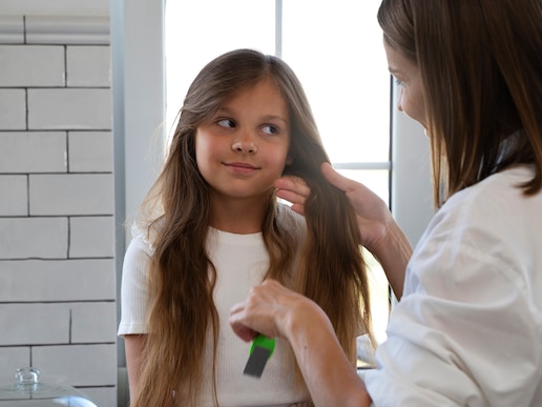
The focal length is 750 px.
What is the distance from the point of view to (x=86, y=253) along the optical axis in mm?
1498

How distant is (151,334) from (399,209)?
707mm

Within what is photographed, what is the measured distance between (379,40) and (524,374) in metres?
1.12

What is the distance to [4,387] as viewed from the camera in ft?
4.16

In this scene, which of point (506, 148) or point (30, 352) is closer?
point (506, 148)

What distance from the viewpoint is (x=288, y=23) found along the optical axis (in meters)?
1.72

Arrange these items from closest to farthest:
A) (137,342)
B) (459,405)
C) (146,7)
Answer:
(459,405) < (137,342) < (146,7)

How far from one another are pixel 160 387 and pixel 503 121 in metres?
0.75

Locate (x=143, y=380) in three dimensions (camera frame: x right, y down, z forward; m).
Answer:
(-0.22, 0.31, 1.31)

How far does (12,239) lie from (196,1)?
0.66 m

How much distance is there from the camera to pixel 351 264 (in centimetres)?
148

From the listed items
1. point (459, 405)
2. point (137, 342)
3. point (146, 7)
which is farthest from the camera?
point (146, 7)

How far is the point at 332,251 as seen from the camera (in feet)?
4.73

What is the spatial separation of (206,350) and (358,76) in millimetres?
763

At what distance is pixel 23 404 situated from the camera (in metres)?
1.20

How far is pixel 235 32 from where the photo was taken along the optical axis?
1.71m

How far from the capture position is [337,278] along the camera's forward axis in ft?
4.76

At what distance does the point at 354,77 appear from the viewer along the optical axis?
1.76 m

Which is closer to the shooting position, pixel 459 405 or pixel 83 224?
pixel 459 405

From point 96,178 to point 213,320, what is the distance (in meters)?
0.38

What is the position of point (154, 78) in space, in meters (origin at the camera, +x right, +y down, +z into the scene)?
(-0.25, -0.27, 1.64)

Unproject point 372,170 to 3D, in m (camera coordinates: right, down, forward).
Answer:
(0.24, -0.08, 1.79)

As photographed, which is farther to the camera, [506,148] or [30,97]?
[30,97]
